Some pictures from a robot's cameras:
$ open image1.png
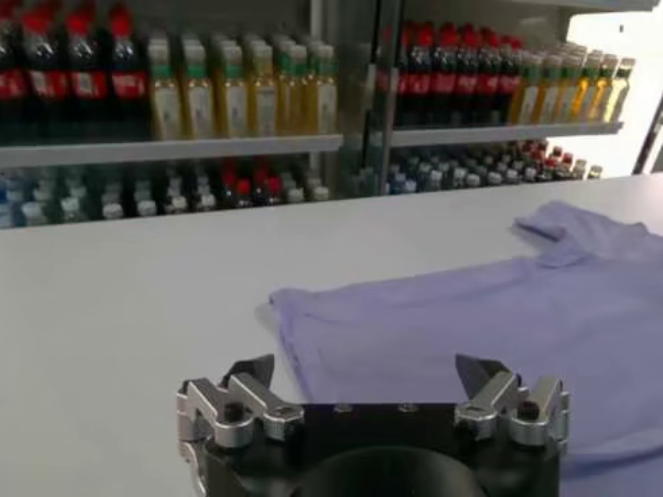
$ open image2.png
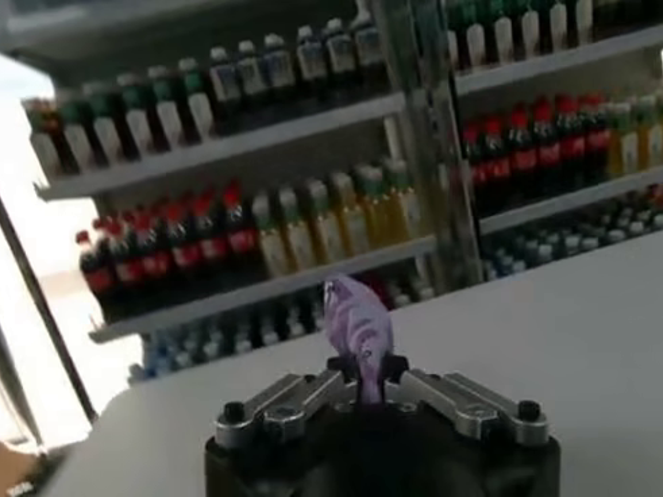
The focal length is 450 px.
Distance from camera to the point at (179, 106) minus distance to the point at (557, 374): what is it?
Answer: Around 65.8cm, I think.
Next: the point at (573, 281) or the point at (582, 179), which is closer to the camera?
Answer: The point at (573, 281) is nearer.
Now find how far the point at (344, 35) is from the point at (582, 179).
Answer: Estimated: 72.9cm.
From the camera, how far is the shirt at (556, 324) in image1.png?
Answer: Around 39.6cm.
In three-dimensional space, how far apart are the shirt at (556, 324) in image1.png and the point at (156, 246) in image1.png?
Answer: About 39.9cm, straight-line.
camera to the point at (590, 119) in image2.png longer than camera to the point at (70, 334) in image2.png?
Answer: nope
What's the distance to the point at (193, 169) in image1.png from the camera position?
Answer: The depth is 120.6cm.
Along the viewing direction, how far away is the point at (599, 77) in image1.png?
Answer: I'd estimate 131.8cm.
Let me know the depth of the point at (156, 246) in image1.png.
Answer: Its depth is about 47.0cm.
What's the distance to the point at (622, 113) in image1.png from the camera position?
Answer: Its depth is about 142.3cm.
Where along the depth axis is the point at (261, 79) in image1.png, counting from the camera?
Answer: I'd estimate 99.6cm.
